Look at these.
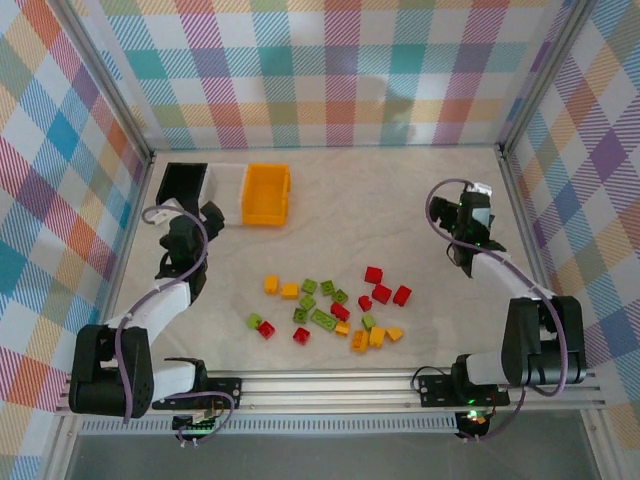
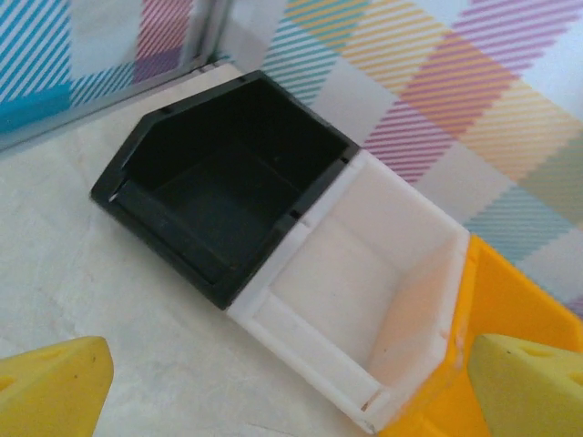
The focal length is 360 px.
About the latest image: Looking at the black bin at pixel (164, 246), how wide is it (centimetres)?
about 12.3 centimeters

